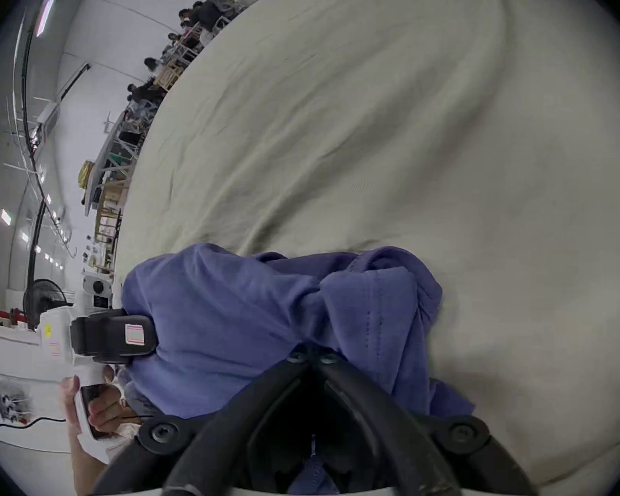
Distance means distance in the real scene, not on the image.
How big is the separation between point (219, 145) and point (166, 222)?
0.534 feet

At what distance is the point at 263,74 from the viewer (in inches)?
8.55

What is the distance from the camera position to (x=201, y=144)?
27.6 cm

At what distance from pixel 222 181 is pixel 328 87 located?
0.140 m

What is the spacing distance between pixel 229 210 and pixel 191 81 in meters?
0.750

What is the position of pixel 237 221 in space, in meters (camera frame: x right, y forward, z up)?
(-0.063, 0.180, 0.023)

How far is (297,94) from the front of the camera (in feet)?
0.552

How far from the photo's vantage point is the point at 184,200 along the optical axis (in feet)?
0.884

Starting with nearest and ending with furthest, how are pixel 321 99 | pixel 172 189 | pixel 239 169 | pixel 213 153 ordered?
pixel 321 99, pixel 239 169, pixel 213 153, pixel 172 189

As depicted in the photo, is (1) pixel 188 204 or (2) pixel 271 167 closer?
(2) pixel 271 167

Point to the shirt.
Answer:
(262, 314)

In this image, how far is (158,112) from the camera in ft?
3.045

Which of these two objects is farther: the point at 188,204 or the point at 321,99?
the point at 188,204

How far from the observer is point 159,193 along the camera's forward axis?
0.370 metres

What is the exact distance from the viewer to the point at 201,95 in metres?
0.373

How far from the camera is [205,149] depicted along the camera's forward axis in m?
0.261

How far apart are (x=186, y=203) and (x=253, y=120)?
5.79 inches

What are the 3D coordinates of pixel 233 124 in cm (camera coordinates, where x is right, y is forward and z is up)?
(-9.5, 22.9, 15.3)
